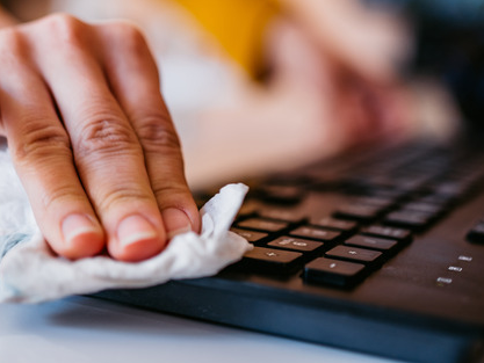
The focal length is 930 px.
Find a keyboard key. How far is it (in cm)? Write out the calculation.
Pixel: (271, 260)
Opposite edges: (238, 262), (300, 260)
Span in pixels = √((300 - 238)² + (262 - 260)²) = 62 px
Physical span ≈ 2.0 cm
Distance from the camera = focal length × physical span / span in pixels = 930 × 2.0 / 62 = 30.0 cm
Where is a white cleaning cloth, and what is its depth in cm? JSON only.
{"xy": [95, 271], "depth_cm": 28.1}
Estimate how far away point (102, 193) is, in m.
0.313
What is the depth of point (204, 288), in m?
0.292
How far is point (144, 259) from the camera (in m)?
0.290
